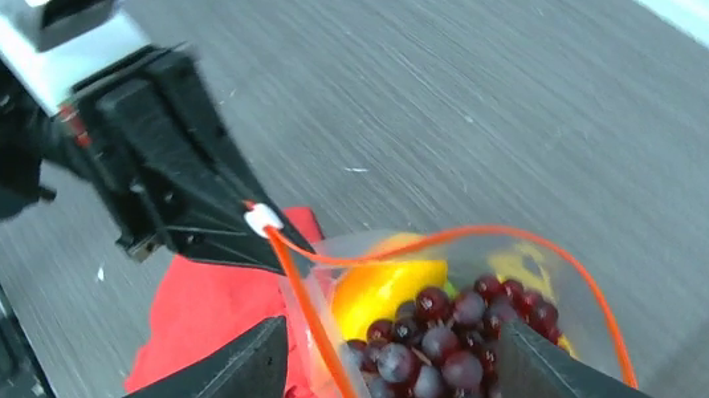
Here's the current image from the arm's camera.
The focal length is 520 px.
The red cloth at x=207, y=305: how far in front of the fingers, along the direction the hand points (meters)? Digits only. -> 0.162
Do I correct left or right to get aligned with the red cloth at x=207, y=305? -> left
